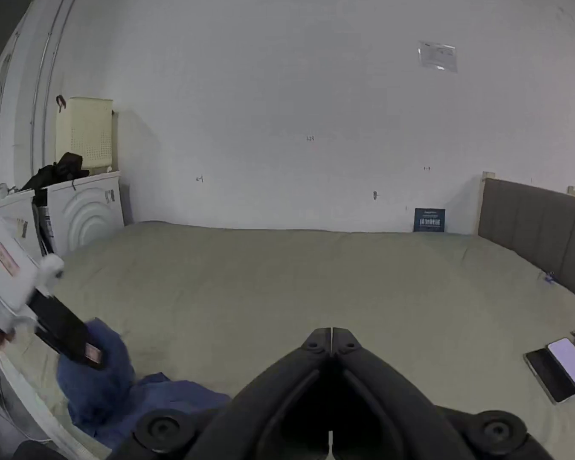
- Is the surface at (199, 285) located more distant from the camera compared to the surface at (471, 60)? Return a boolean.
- False
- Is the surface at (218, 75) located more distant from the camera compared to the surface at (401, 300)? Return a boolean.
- True
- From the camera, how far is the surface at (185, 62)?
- 117.1cm
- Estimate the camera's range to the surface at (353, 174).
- 116.4cm
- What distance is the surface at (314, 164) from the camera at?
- 118.9cm
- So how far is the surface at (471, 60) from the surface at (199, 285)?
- 164.6cm
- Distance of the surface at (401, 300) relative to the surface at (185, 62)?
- 162.3cm
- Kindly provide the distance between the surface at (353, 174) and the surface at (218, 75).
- 93.4cm
